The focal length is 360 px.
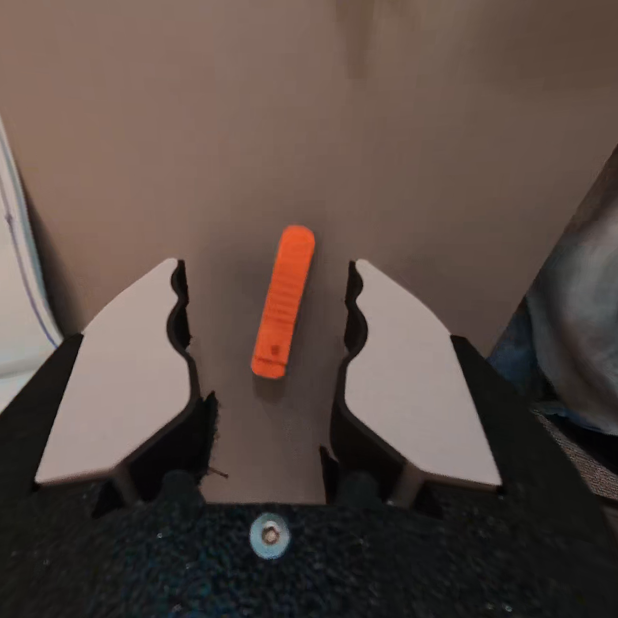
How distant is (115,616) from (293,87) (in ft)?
0.563

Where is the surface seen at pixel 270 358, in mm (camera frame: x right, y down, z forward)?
(-20, 23, 171)

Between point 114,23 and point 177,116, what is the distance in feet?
0.144

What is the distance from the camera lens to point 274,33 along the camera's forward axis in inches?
5.62

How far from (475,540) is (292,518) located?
0.027m

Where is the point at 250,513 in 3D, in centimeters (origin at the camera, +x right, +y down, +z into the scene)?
(-0.9, 2.9, 5.3)

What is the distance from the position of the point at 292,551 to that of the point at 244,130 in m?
0.153

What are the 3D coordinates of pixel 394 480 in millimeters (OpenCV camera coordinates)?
(15, 31, 70)

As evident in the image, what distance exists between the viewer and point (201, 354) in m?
0.175

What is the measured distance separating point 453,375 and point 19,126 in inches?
7.58

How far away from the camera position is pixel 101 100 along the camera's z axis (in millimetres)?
139

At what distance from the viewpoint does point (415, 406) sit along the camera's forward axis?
0.252 feet

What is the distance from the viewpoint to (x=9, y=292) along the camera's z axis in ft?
0.473

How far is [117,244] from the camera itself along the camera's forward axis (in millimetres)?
156

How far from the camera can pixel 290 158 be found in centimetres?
15.7

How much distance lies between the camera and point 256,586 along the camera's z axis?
0.152 ft

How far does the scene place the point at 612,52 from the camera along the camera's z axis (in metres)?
0.164
